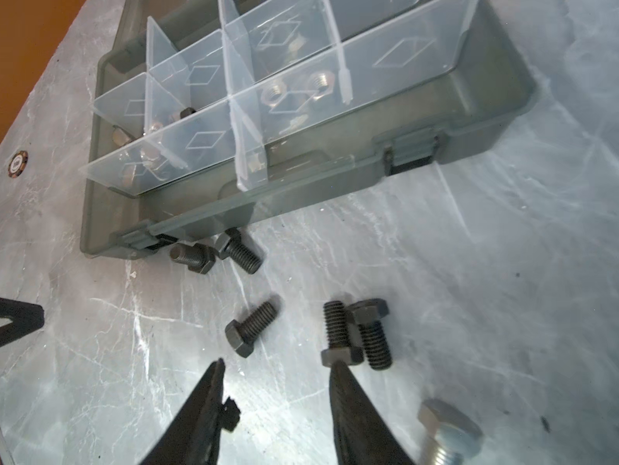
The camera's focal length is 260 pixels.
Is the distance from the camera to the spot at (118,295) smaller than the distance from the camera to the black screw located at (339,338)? No
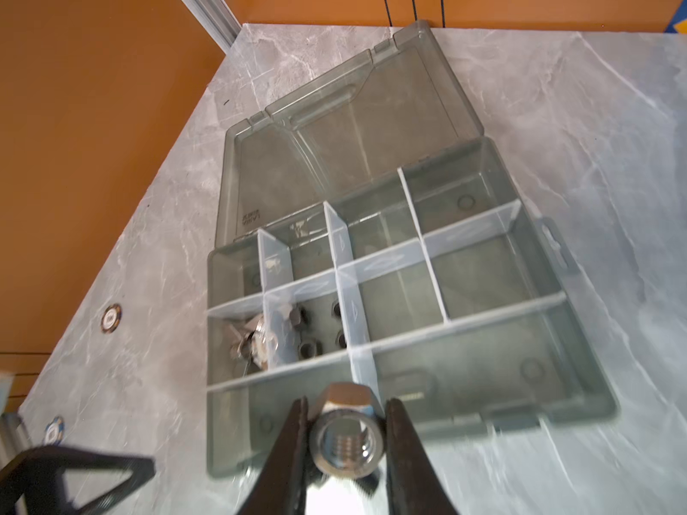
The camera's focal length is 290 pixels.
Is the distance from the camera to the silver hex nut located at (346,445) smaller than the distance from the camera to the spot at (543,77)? Yes
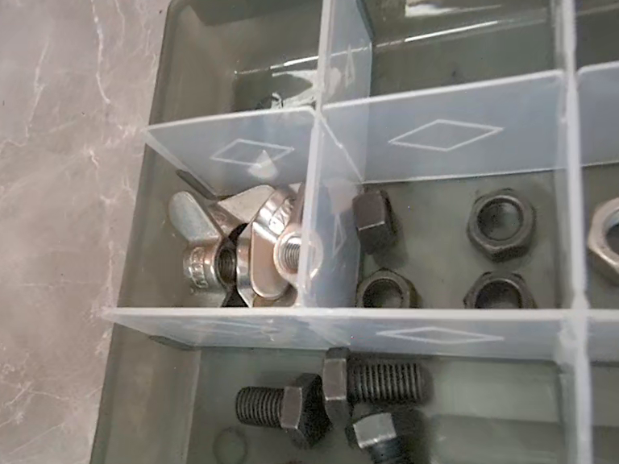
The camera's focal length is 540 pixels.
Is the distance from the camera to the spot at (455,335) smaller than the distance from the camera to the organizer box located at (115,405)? Yes
